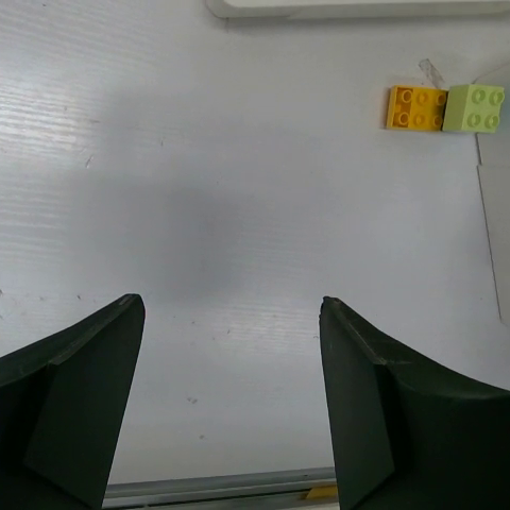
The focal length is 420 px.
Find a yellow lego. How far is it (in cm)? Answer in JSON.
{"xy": [414, 108], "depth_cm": 32.1}
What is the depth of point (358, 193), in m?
0.348
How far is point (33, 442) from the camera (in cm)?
7.6
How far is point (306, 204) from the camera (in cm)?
33.7
